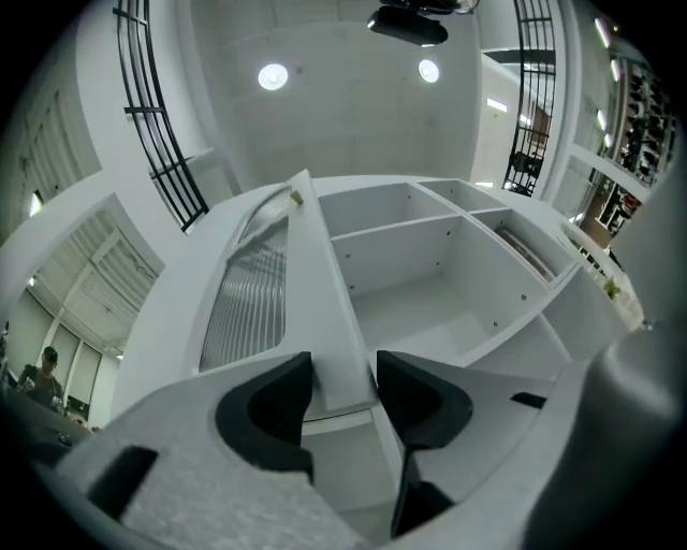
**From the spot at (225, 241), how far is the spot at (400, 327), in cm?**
124.5 cm

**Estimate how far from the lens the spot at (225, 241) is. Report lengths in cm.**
102.2 cm

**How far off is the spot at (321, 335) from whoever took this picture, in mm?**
110 mm

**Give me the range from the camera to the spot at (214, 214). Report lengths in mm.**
1607 mm

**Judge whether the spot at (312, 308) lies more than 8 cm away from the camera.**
Yes

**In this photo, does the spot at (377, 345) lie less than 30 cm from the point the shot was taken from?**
No

